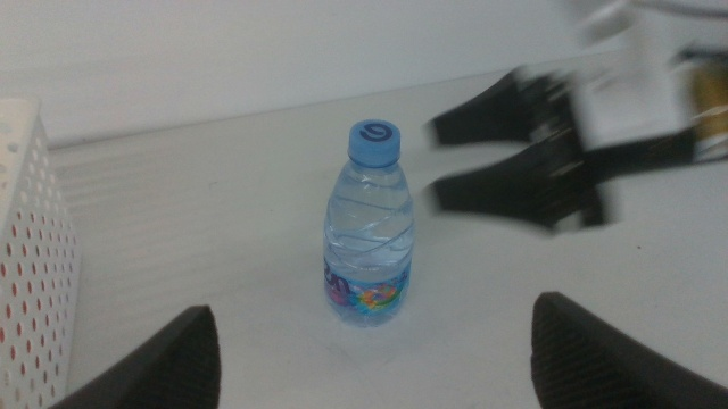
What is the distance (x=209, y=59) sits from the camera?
0.56 m

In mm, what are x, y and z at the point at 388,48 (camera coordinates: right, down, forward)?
(23, -195, 634)

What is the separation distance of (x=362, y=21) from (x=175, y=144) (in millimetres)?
254

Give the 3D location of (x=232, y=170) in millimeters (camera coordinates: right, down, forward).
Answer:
(-144, -38, 541)

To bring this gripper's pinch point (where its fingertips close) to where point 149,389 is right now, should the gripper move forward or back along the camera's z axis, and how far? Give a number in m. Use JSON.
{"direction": "back", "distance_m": 0.037}

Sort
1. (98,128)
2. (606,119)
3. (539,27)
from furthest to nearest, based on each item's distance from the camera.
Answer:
(539,27)
(98,128)
(606,119)

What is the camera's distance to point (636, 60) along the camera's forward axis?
25.2cm

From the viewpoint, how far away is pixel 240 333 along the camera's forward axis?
0.39 m

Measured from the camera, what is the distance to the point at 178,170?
54.0 cm

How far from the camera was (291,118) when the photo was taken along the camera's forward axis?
62.0 cm

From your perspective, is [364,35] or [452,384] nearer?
[452,384]

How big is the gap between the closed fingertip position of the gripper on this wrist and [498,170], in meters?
0.18

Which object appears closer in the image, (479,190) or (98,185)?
(479,190)

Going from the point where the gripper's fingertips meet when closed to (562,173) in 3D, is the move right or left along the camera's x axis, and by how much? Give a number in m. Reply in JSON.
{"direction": "right", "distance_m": 0.096}

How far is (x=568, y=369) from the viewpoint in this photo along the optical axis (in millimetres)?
101

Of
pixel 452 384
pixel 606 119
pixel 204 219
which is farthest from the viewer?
pixel 204 219

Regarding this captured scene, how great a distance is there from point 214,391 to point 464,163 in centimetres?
47.3

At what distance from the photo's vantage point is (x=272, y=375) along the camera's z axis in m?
0.36

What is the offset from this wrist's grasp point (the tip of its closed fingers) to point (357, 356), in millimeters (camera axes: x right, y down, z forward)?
(-13, 81, 257)

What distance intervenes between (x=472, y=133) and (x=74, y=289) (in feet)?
1.07

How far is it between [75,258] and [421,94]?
0.43m

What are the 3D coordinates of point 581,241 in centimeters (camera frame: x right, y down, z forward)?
(19.2, 3.1, 46.7)

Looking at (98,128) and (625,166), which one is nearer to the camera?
(625,166)

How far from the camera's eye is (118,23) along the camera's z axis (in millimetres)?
503

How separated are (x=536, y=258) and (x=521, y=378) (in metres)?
0.12

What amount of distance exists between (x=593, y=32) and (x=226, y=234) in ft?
1.12

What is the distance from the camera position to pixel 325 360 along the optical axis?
0.37 m
